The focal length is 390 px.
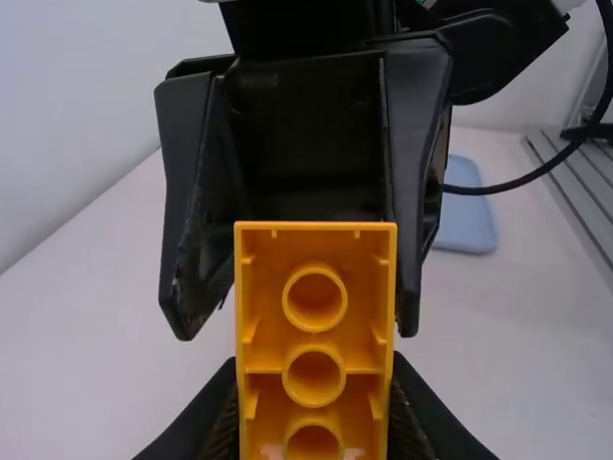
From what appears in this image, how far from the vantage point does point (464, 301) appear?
16.33 inches

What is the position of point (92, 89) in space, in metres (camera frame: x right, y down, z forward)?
(-0.308, -0.202, 0.564)

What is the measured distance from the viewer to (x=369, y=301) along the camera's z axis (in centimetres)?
8.3

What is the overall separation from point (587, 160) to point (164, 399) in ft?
2.389

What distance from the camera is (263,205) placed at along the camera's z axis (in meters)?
0.151

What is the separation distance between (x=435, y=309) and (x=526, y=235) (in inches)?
8.42

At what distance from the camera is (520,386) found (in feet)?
1.086

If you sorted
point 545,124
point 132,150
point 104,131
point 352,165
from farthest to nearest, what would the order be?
1. point 545,124
2. point 132,150
3. point 104,131
4. point 352,165

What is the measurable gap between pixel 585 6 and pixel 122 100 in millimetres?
797

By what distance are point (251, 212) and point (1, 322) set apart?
368 millimetres

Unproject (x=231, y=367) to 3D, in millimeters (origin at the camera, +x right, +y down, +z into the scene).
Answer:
(-16, 29, 83)

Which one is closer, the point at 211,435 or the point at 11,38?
the point at 211,435

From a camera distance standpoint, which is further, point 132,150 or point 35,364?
point 132,150

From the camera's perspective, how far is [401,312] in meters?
0.087

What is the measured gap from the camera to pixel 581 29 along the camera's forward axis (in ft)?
2.250

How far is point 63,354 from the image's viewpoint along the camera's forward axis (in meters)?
0.347

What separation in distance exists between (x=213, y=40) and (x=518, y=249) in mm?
710

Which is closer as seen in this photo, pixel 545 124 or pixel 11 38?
pixel 11 38

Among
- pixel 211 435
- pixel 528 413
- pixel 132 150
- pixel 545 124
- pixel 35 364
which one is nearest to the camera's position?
pixel 211 435

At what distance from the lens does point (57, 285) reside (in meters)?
0.420

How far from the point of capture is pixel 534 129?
786mm

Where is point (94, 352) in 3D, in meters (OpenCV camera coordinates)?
(-0.190, 0.110, 0.350)

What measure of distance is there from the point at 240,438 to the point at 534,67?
34.47 inches
